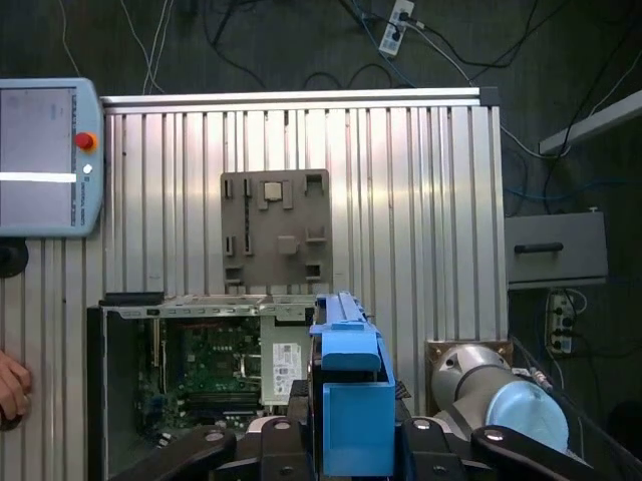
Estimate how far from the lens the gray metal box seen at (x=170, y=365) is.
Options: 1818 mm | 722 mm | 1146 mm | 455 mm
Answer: 722 mm
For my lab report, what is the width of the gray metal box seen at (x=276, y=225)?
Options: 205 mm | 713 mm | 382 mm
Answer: 205 mm
